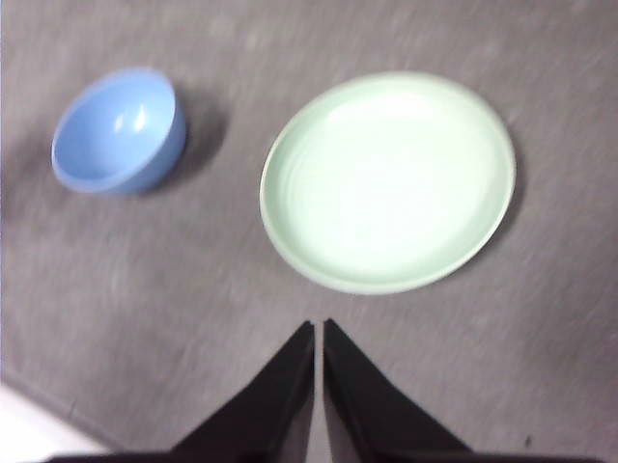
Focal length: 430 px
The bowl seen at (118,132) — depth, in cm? 46.6 centimeters
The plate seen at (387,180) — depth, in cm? 37.1 centimeters
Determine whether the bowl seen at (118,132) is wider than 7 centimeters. yes
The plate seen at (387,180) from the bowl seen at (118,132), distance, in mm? 294 millimeters
